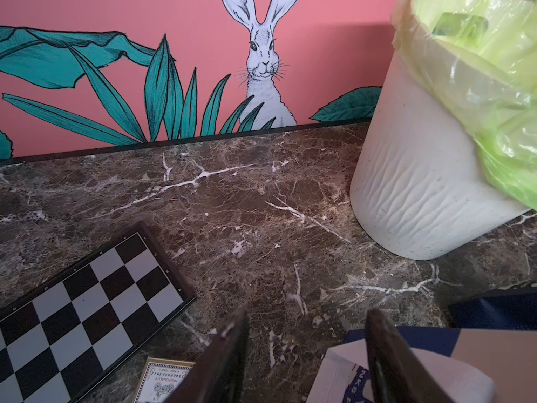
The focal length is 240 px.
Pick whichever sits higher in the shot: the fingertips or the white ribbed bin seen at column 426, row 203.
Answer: the white ribbed bin seen at column 426, row 203
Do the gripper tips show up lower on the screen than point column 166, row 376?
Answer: no
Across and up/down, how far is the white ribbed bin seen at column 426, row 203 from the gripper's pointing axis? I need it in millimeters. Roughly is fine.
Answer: right by 154 mm and down by 62 mm
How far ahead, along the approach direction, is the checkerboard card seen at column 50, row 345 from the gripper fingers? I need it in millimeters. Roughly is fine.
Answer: about 101 mm
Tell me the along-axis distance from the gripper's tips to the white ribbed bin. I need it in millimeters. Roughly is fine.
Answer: about 190 mm
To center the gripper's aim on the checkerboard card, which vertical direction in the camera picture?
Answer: down
